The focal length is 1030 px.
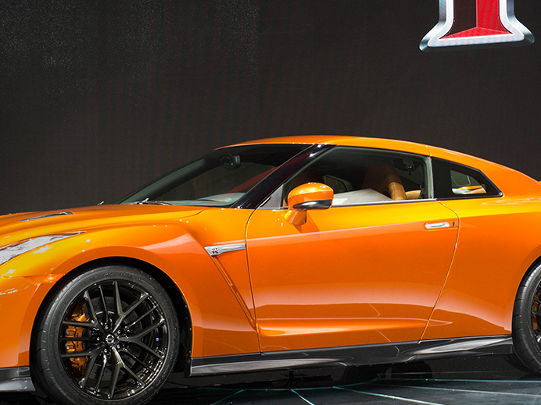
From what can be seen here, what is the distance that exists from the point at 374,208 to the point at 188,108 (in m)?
3.59

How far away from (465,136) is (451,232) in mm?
2619

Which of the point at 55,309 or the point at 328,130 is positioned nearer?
the point at 55,309

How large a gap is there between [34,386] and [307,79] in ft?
14.0

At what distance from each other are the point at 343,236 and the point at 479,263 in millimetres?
788

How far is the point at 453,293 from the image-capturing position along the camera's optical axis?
16.6 ft

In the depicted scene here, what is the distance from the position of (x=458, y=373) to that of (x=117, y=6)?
4393mm

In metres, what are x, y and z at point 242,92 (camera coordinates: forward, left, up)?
(8.14, 0.22, 0.88)

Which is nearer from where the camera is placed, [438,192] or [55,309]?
[55,309]

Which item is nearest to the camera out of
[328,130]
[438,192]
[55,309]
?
[55,309]

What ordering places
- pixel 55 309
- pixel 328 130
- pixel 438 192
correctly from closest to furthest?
pixel 55 309
pixel 438 192
pixel 328 130

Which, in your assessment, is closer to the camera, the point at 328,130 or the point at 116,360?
the point at 116,360

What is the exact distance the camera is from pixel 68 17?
8541mm

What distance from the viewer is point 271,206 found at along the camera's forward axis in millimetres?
4812

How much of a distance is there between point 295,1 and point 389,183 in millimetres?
3138

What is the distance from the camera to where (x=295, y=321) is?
4682 mm

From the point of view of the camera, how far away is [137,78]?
8.39 meters

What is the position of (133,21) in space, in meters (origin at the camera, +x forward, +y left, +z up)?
(8.40, 1.12, 1.49)

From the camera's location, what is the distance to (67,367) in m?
4.31

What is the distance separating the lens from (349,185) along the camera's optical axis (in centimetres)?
520

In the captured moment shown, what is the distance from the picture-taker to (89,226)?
4.42 m

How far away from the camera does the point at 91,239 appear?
433 cm

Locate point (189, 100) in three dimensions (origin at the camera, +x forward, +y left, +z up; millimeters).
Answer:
(8269, 650, 825)
